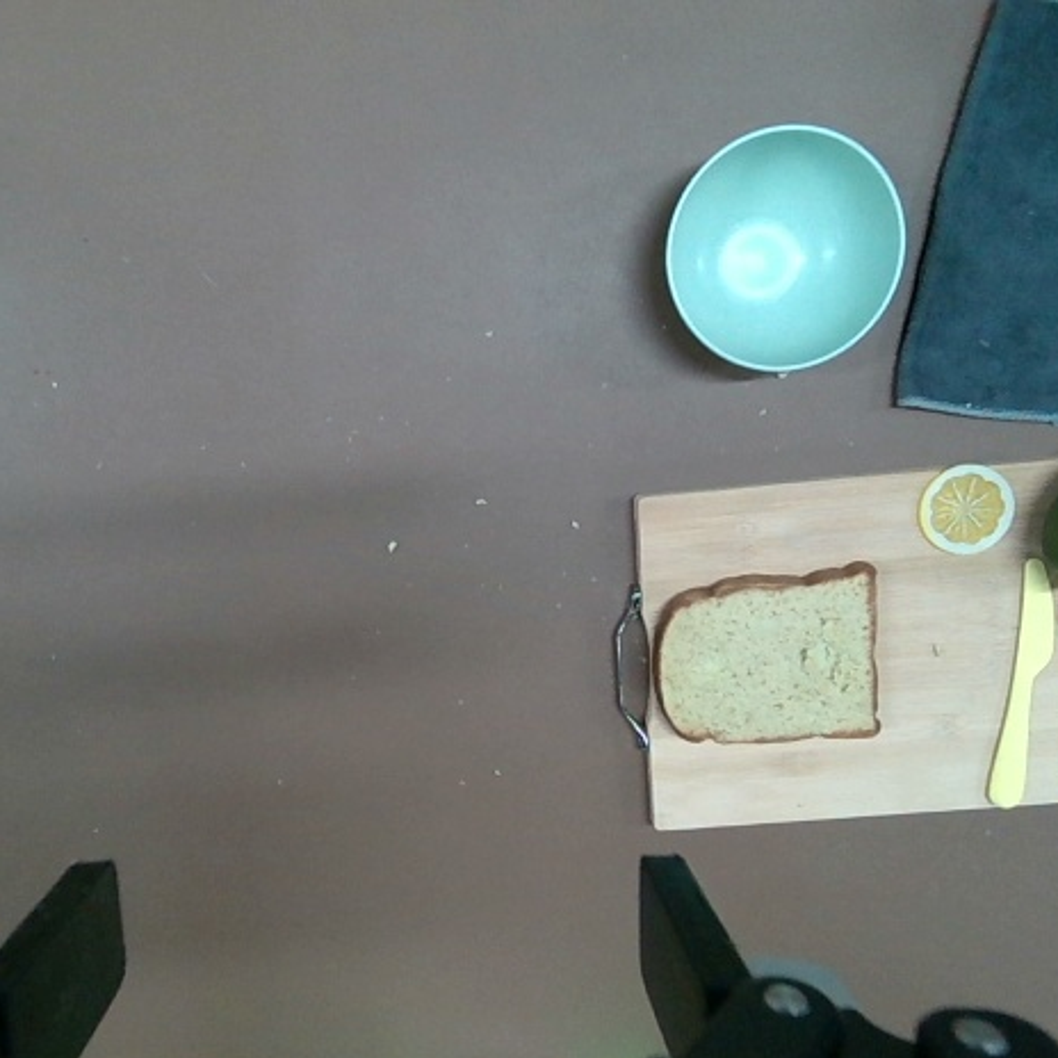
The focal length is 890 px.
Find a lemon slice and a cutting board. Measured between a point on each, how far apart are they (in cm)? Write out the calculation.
Lemon slice: pixel (965, 514), depth ≈ 55.8 cm
Cutting board: pixel (945, 605), depth ≈ 57.3 cm
Offset in the image plane ≈ 5.9 cm
Depth offset = 57.3 - 55.8 = 1.5 cm
Distance = √(offset in the image plane² + depth offset²) = √(5.9² + 1.5²) = 6.1 cm
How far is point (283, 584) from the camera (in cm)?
60.1
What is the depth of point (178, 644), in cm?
61.4
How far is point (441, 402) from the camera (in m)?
0.572
